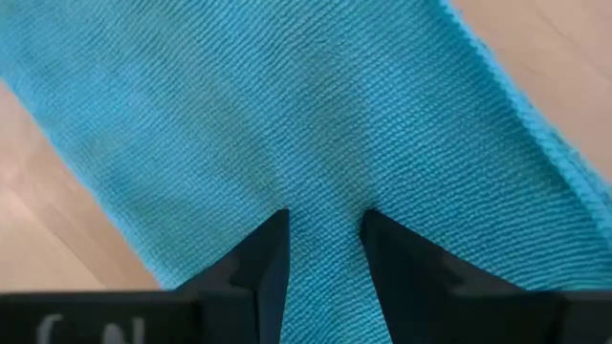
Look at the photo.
[INFO] the teal towel near column 363, row 124 distance to camera: 10.7 centimeters
[INFO] nearer to lens (the point at column 0, row 246 / the point at column 54, row 17): the point at column 54, row 17
[INFO] the point at column 347, row 302 depth value: 11.6 centimeters
[INFO] the point at column 360, row 163 depth from viewpoint: 10.9 centimeters
[INFO] range to the point at column 23, row 23: 12.0 centimeters
